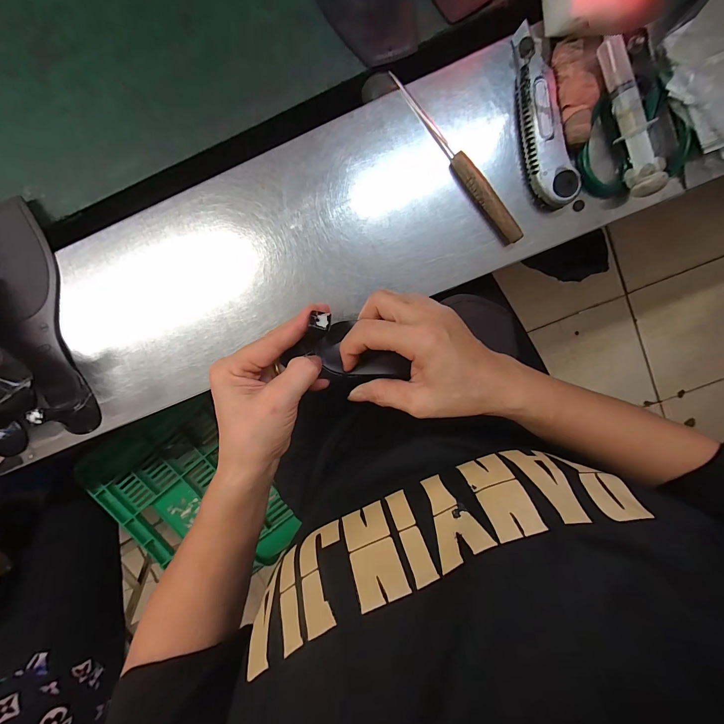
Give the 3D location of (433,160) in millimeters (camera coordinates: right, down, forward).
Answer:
(71, -200, 326)

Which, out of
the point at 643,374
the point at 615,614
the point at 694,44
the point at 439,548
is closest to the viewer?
the point at 615,614

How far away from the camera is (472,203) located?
0.332 meters

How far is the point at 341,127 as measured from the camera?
32.5 centimetres

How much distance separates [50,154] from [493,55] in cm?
47.2

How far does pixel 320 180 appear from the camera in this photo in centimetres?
33.0

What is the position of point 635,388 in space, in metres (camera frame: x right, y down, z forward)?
(0.989, 0.096, 1.187)

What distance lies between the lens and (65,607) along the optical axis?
61.5 centimetres

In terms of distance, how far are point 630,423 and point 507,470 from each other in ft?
0.444

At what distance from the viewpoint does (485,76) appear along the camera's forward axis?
31.8cm

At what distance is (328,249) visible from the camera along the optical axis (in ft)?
1.116

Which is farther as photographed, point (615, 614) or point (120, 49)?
point (120, 49)

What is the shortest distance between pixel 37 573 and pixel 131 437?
33.5cm

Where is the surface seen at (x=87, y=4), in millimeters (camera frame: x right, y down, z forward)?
(-281, -366, 336)

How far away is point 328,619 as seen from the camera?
0.177 m

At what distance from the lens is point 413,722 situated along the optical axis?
5.52 inches

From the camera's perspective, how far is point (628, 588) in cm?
15.4

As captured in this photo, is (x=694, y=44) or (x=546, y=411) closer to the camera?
(x=546, y=411)

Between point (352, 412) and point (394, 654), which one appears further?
point (352, 412)

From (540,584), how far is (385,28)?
1.573 feet

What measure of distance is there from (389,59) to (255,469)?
1.332 feet

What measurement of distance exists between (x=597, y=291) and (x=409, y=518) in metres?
1.302

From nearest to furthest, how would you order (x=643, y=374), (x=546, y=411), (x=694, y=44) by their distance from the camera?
1. (x=546, y=411)
2. (x=694, y=44)
3. (x=643, y=374)
